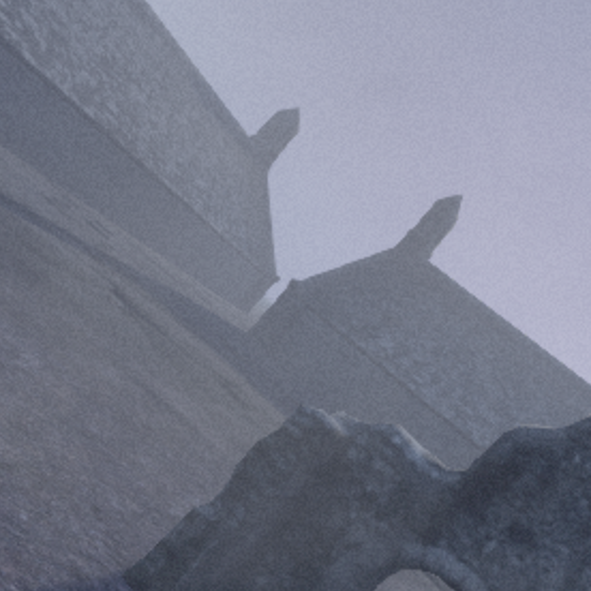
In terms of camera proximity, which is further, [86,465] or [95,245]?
[95,245]

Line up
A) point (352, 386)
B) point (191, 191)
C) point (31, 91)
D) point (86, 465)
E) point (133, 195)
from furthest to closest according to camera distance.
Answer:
point (191, 191) > point (133, 195) > point (352, 386) > point (31, 91) > point (86, 465)

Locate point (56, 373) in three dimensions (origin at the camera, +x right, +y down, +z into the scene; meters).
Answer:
(-2.50, 0.90, 8.03)

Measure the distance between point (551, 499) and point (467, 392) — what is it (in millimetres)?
25787

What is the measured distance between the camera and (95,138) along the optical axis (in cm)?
3073

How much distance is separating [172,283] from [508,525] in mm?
23525

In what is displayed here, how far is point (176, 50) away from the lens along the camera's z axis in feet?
129

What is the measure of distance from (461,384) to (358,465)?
2587cm

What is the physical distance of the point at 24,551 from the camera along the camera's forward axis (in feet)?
14.6

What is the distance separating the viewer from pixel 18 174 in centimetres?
2300

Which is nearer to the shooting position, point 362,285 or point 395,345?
point 395,345

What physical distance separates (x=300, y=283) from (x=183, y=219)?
8370mm

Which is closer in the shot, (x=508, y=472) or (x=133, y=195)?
(x=508, y=472)

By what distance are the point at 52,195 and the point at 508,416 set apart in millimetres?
20004

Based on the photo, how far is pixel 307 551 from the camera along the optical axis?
19.0ft

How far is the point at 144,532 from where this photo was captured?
229 inches

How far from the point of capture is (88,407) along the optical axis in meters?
7.71

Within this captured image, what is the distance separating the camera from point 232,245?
4189cm

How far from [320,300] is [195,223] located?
9.58 meters

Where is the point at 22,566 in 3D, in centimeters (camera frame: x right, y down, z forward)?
(-156, 162, 429)

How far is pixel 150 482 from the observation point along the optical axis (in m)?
6.93

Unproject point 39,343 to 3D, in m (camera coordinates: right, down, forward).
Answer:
(-2.85, 0.61, 8.60)

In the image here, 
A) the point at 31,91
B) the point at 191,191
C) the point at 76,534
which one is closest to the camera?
the point at 76,534
